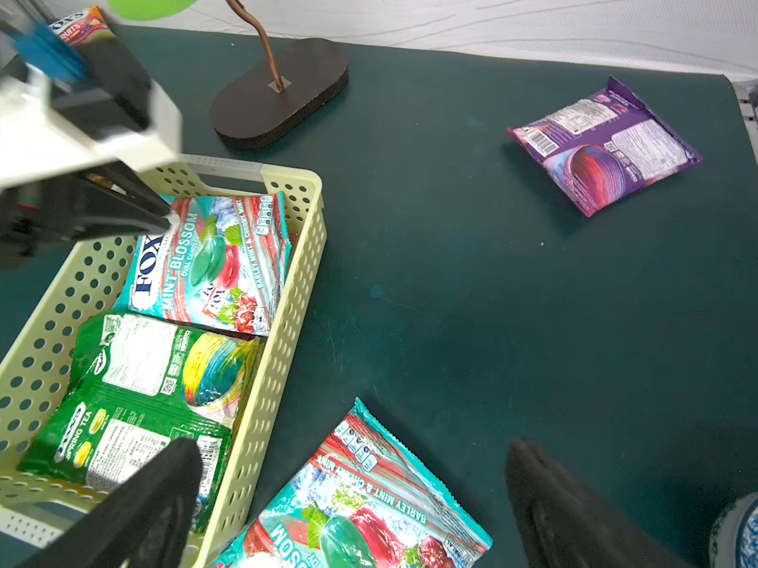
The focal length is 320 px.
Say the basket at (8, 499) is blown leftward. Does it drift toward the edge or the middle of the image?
the edge
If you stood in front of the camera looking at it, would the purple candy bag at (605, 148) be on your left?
yes
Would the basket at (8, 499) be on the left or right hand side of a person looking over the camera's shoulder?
left
